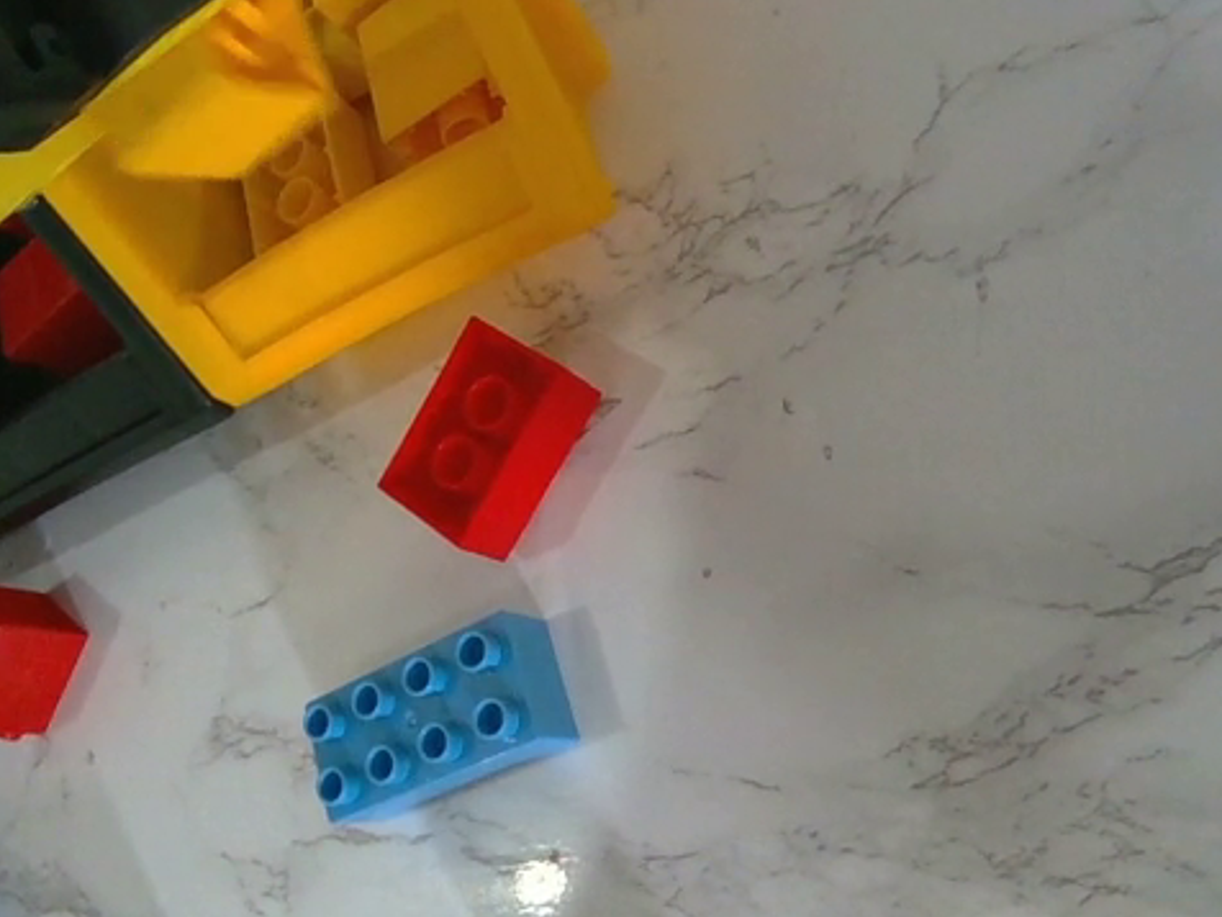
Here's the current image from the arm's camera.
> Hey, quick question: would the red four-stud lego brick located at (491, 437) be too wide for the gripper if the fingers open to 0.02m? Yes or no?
Yes
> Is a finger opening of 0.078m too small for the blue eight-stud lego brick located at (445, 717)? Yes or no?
No
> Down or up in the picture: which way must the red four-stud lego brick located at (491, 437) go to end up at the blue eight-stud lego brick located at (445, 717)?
Down
